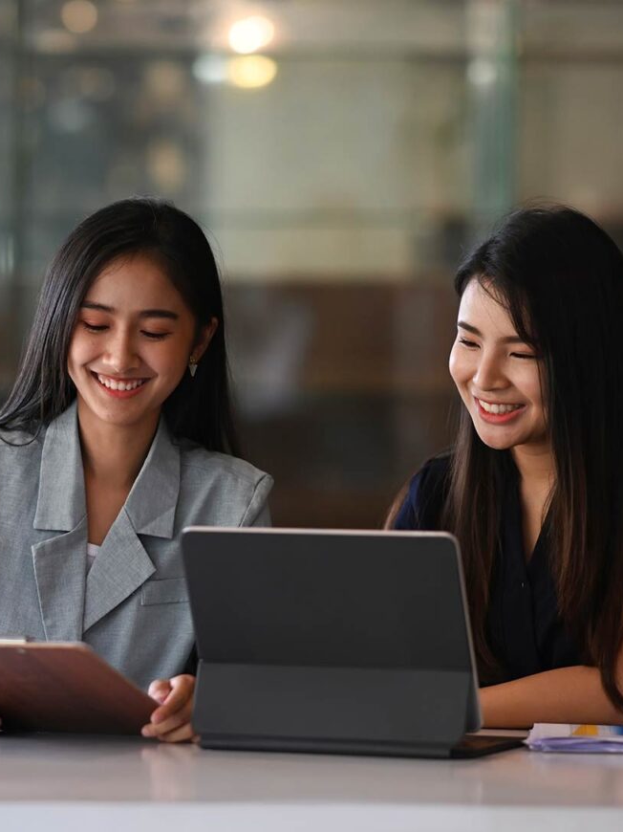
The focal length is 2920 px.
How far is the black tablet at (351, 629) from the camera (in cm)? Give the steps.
Endpoints: (198, 739), (519, 741)
Actual size ≈ 29.0 cm
Size in the image = √((519 - 198)² + (741 - 739)²) = 321 px
Depth = focal length × actual size / size in the image = 2920 × 29.0 / 321 = 263.8 cm
